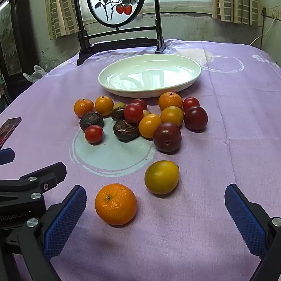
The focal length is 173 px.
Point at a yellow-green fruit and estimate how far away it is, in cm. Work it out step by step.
Position in the image: (161, 177)
Opposite edges: (144, 177), (179, 177)
Size in pixels = 179 − 144 = 35 px
Real size ≈ 3.9 cm
Depth = focal length × real size / size in pixels = 173 × 3.9 / 35 = 19.3 cm
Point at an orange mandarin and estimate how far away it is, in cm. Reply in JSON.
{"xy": [115, 204], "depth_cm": 15.6}
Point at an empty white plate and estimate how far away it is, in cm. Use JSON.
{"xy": [150, 76], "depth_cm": 43.4}
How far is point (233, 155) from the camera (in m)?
0.227
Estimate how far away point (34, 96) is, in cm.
44.8
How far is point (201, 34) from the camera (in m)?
1.062
